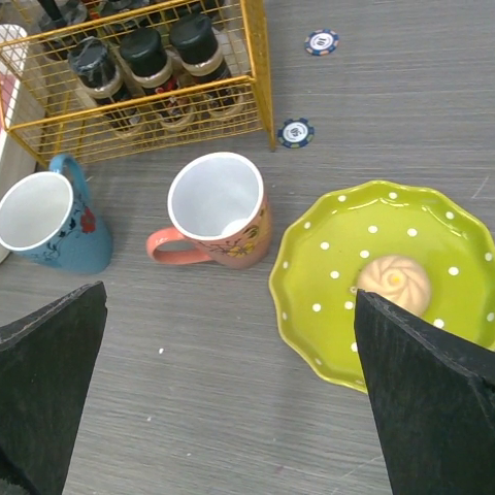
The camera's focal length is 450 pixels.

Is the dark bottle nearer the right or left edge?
left

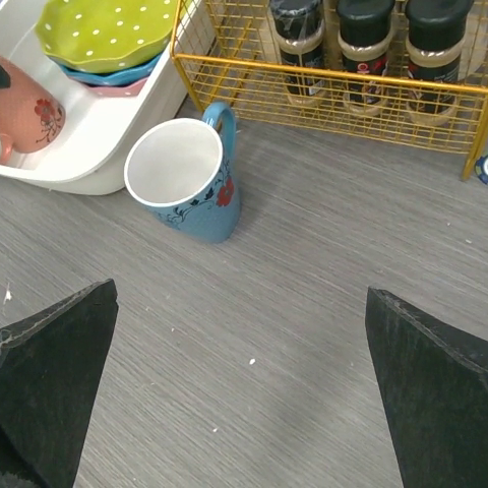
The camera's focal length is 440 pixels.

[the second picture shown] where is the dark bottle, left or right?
right

